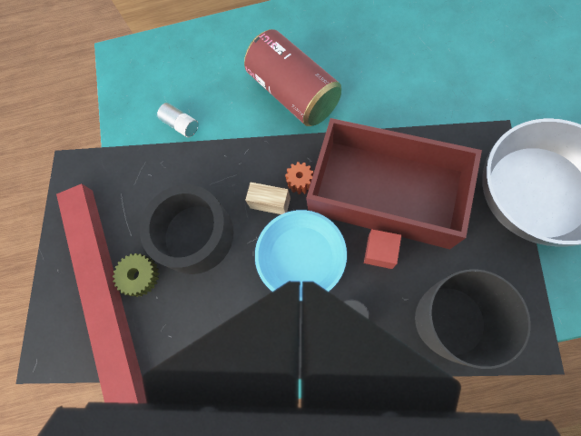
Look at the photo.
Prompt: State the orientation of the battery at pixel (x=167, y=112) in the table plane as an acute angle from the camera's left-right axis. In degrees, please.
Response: 35

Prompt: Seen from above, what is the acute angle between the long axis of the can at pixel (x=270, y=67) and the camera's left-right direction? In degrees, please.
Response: 48

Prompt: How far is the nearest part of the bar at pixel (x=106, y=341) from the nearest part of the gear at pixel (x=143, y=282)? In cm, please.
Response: 0.4

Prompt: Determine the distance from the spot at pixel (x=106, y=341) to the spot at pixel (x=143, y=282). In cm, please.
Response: 7.4

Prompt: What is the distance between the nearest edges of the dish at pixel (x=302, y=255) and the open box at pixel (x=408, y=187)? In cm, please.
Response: 0.4

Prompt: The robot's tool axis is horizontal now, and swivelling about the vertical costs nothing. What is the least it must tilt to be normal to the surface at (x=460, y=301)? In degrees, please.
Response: 90

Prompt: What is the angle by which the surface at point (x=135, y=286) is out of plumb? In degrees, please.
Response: 89

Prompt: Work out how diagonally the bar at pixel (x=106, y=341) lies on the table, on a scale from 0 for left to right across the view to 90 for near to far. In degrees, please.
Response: 68

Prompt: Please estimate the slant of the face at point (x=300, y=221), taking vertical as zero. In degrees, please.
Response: 37

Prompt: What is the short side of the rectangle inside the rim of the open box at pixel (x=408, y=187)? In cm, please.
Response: 9.2

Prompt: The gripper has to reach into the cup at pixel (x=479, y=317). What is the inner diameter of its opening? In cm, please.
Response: 8.2

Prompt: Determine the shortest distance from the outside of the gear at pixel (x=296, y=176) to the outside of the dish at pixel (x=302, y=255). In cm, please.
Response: 2.8

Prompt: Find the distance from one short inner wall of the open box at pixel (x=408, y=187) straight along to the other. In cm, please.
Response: 16.1

